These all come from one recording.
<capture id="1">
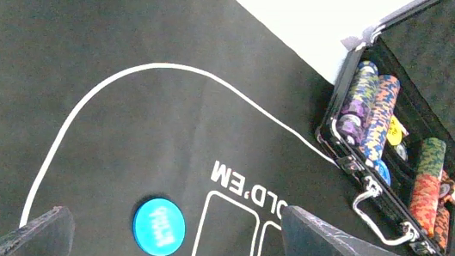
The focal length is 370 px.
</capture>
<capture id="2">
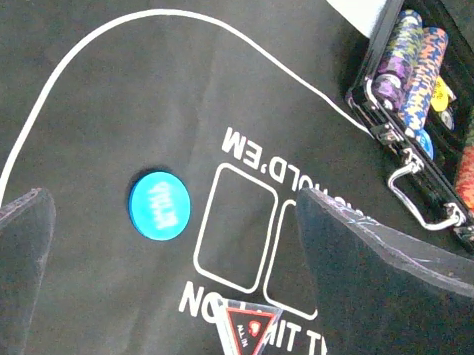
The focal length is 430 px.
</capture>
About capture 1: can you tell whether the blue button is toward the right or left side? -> left
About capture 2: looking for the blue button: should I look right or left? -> left
